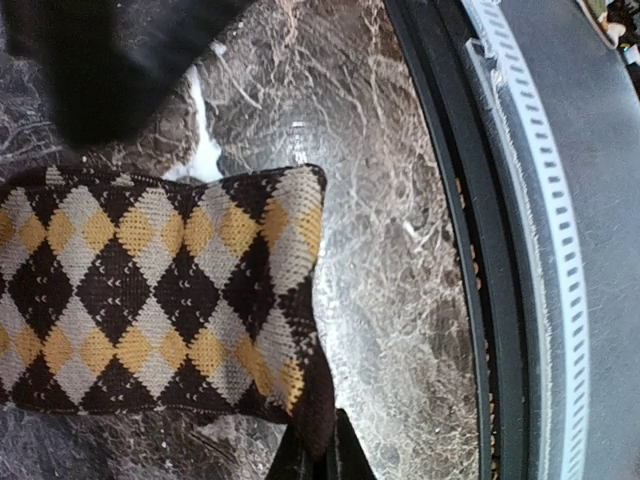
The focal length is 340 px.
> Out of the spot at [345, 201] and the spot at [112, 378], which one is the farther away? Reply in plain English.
The farther one is the spot at [345, 201].
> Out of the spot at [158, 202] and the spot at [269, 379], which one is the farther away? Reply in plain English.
The farther one is the spot at [158, 202].
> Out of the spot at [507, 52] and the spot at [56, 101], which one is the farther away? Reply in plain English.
The farther one is the spot at [507, 52].
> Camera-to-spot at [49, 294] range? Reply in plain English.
Depth: 9.3 centimeters.
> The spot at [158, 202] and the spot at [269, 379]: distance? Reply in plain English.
Best guess: 6.8 centimeters.
